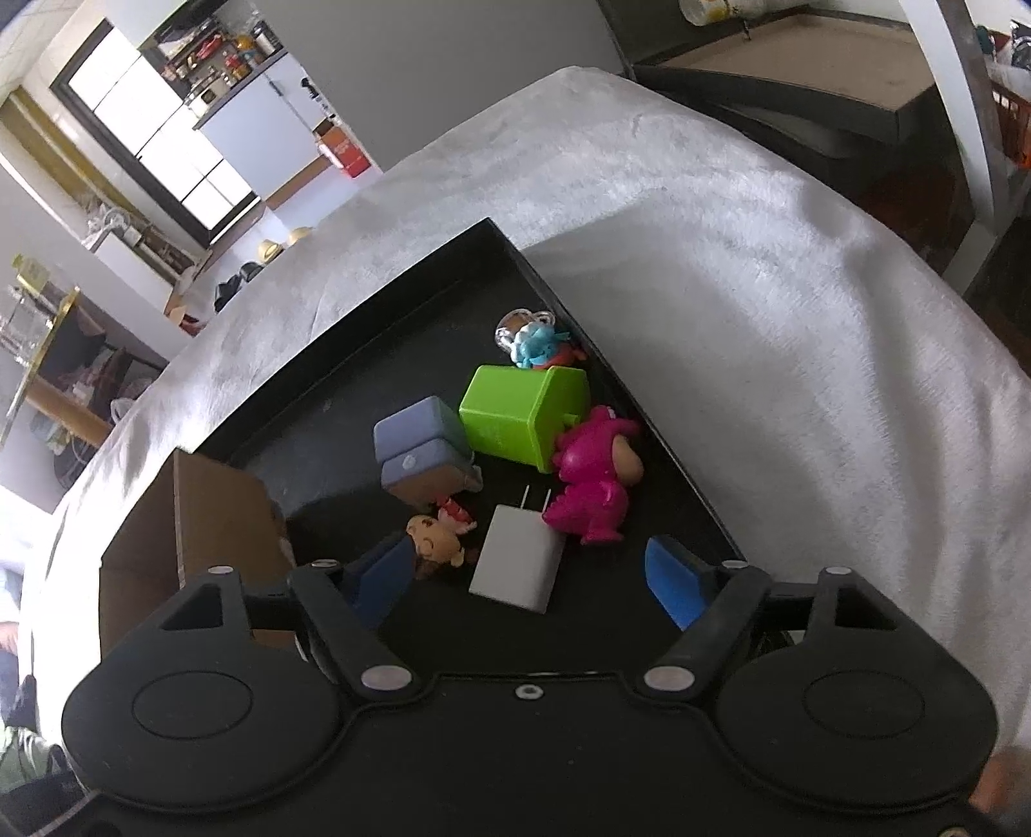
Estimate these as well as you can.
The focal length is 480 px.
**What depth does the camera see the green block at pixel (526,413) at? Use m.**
About 0.22 m

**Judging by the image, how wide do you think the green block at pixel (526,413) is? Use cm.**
About 6 cm

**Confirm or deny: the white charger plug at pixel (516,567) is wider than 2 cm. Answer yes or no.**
Yes

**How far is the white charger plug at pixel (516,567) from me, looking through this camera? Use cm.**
About 22 cm

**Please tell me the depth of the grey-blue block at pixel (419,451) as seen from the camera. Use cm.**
About 25 cm

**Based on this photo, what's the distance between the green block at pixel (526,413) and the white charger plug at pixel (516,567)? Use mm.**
About 74 mm

